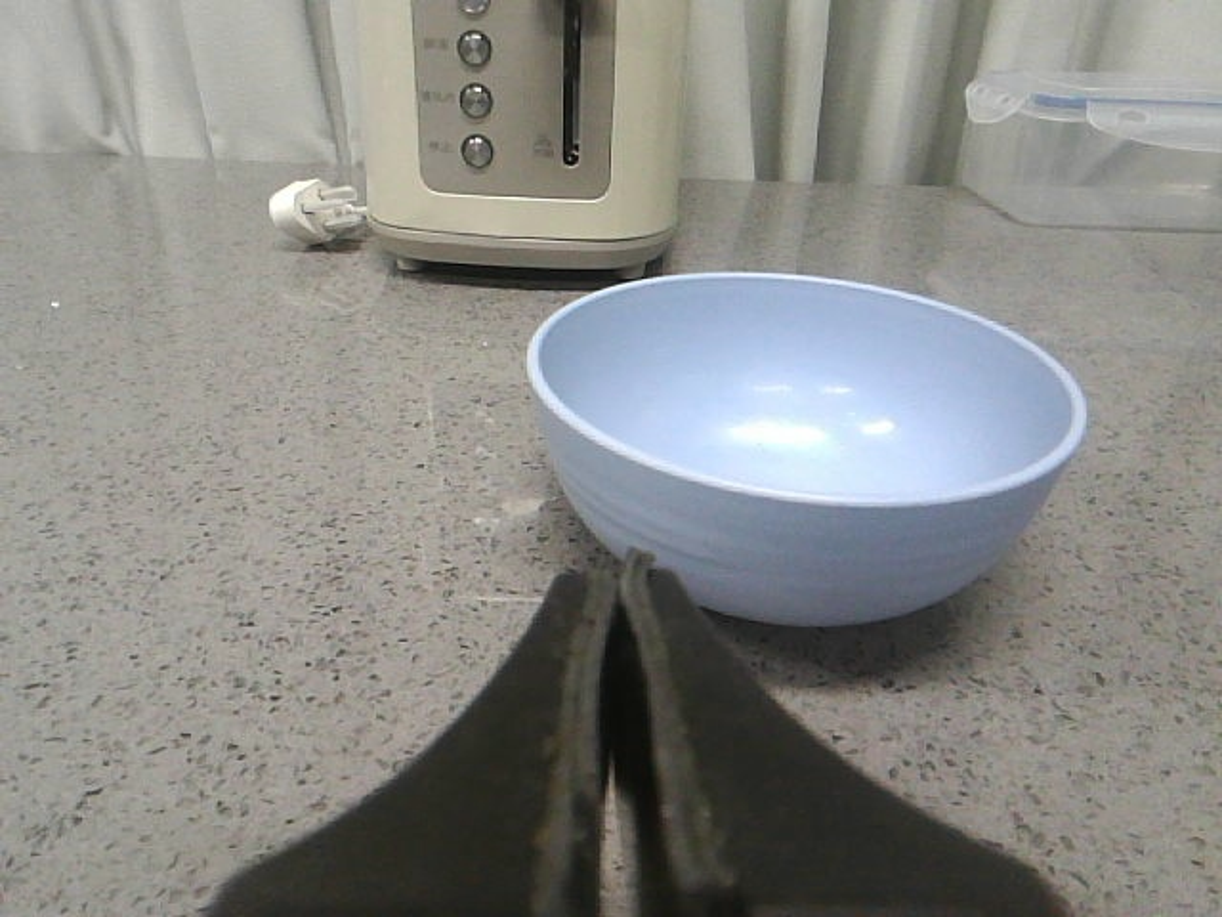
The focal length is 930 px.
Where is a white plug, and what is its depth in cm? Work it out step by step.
Pixel: (316, 211)
Edge pixels: (276, 226), (356, 193)
Span in the image = √((356 − 276)² + (226 − 193)²) = 87 px
Actual span ≈ 4.2 cm
Distance from the camera = focal length × actual span ÷ span in the image = 930 × 4.2 ÷ 87 = 44.9 cm
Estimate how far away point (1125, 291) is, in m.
0.474
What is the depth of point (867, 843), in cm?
6.2
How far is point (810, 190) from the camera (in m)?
0.649
